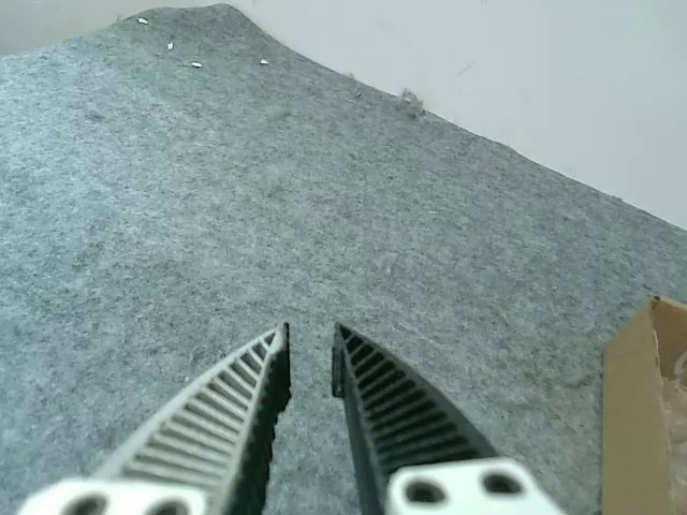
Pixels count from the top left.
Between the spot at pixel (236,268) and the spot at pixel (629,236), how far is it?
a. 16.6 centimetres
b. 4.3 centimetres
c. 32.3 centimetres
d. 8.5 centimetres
c.
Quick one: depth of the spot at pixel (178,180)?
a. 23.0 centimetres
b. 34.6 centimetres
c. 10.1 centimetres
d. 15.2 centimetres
b.
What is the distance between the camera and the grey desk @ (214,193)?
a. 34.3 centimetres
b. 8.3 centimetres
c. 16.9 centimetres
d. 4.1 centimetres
a.
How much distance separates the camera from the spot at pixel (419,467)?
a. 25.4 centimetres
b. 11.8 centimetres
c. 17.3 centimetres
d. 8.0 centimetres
d.
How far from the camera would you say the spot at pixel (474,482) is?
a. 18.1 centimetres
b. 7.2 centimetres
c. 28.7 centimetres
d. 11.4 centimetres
b.
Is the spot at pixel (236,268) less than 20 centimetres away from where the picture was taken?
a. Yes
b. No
b.
